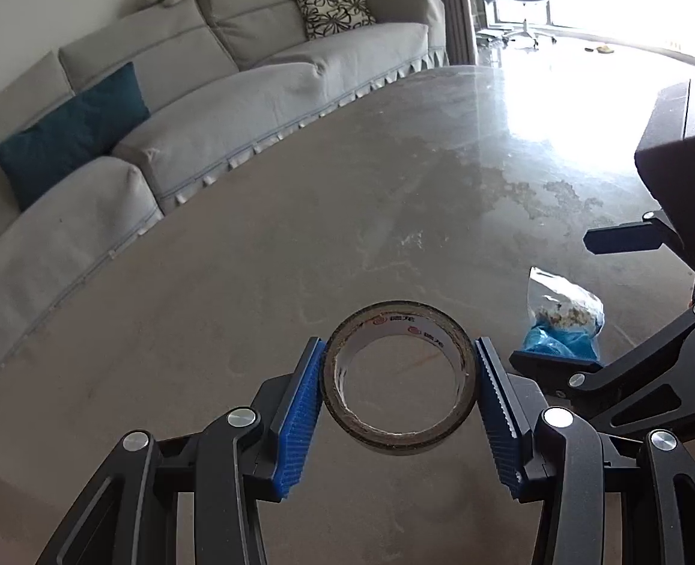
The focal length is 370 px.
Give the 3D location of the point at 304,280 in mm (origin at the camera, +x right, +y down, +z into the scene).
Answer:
(-34, -1, 292)

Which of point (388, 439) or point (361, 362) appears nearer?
point (388, 439)

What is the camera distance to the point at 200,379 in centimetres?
24.7

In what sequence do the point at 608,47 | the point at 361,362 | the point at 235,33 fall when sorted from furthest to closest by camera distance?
the point at 608,47, the point at 235,33, the point at 361,362

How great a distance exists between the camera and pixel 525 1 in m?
2.114

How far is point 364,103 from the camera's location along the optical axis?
22.49 inches

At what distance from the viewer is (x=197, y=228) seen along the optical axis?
15.82 inches

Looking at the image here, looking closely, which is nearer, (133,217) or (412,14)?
(133,217)

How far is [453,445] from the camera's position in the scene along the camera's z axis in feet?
0.570

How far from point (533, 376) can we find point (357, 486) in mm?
106

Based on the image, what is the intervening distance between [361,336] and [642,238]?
18.0 cm

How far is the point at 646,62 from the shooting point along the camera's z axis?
1795 millimetres

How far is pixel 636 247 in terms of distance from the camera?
0.175 m

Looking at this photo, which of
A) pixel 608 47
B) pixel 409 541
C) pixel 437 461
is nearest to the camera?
pixel 409 541

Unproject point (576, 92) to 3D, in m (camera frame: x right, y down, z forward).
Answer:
(0.363, -0.307, 0.457)

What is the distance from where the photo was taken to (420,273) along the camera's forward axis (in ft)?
0.874

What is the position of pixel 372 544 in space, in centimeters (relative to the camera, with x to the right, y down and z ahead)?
(0.7, 12.8, 14.7)

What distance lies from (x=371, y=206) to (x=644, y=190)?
0.900 feet

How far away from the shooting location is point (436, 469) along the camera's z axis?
167mm

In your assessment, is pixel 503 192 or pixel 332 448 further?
pixel 503 192

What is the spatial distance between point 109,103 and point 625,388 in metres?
1.533

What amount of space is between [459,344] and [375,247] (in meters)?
0.191

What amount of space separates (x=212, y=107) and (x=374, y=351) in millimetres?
1087
